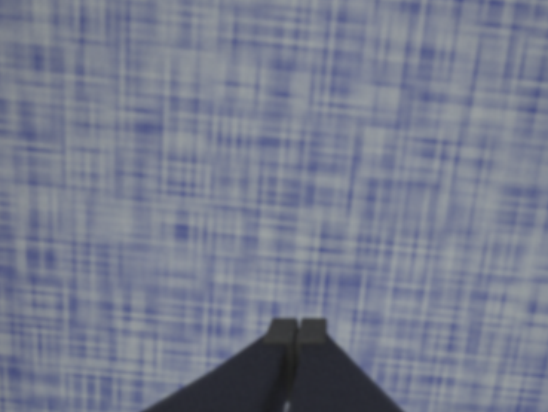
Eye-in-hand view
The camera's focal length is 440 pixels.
Operator: Where along the depth axis is pixel x=432, y=98, counting from the camera?
Robot: Roughly 150 mm.
Operator: Estimate the camera's range to pixel x=422, y=15.
Robot: I'd estimate 148 mm.
Operator: What's the range from the camera to pixel x=397, y=67?
Robot: Somewhere near 151 mm.
Operator: Give me the range from the camera to pixel x=517, y=195.
Robot: Depth: 150 mm.
Operator: Is the gap between the camera and pixel x=186, y=119 smaller than 90 mm?
Robot: no
Operator: How far does the camera sit from pixel x=214, y=216?
Robot: Looks like 165 mm.
